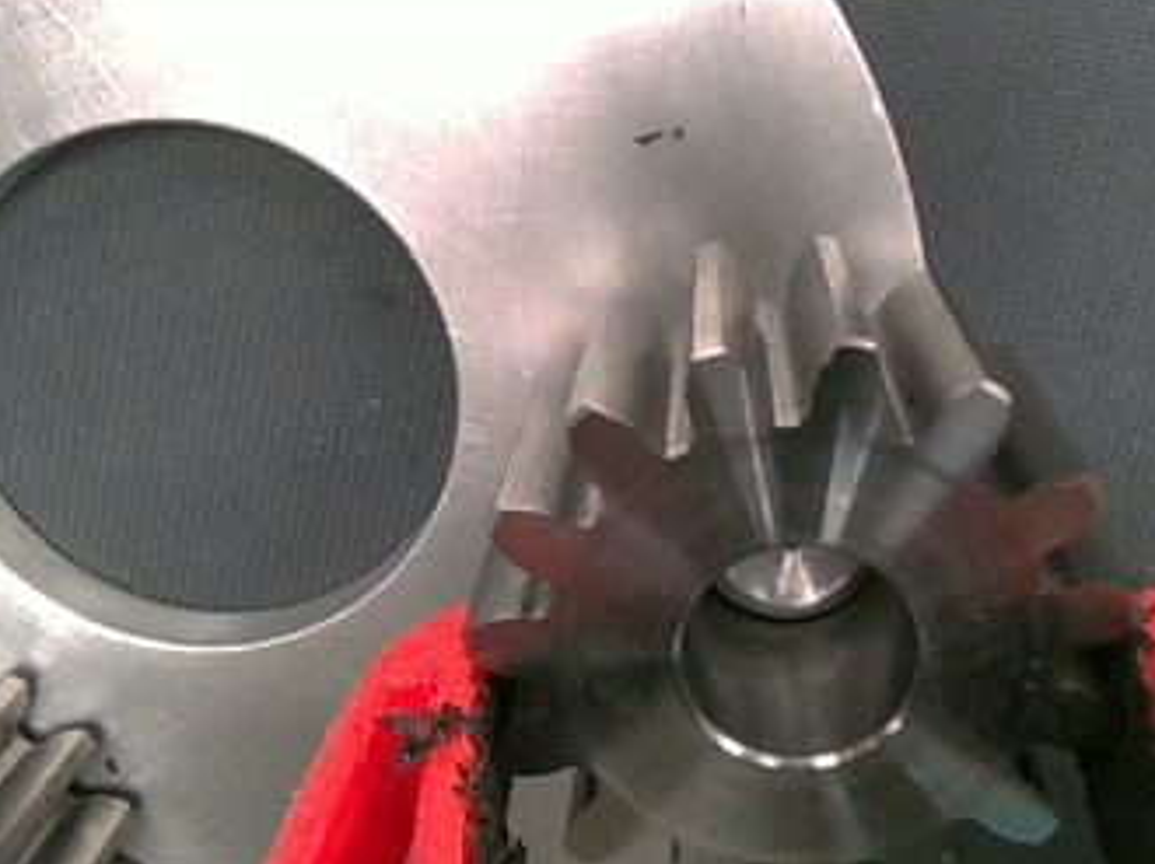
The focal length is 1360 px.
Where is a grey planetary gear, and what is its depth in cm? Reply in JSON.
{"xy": [768, 599], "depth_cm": 8.9}
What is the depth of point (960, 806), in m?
0.084
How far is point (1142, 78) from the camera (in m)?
0.120
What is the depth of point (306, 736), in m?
0.130
